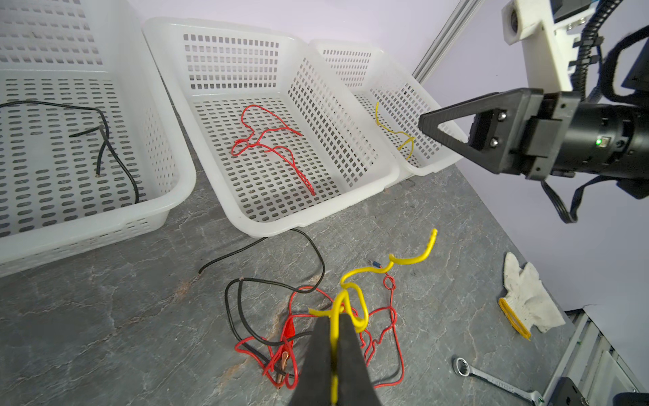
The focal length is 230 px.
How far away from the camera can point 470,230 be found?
524 millimetres

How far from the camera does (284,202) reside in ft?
1.191

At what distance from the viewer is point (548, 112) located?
17.7cm

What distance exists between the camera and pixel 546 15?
174mm

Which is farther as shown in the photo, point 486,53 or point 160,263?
point 486,53

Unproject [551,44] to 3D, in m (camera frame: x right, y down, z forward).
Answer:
(0.169, -0.110, 0.172)

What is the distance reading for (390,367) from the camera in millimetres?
304

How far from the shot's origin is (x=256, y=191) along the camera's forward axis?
1.157 feet

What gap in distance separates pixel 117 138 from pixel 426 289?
0.515 m

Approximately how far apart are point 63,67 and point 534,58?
57.5cm

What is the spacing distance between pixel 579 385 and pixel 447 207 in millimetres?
369

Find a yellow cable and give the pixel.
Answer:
(362,271)

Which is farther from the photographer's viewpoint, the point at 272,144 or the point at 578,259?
the point at 578,259

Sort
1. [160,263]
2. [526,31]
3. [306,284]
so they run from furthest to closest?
[306,284]
[160,263]
[526,31]

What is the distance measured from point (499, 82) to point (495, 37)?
0.105m

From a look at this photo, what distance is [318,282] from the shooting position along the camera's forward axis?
0.321m

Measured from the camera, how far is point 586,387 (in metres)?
0.416

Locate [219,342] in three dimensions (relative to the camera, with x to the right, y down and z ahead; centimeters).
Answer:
(-12.0, 14.6, 24.9)
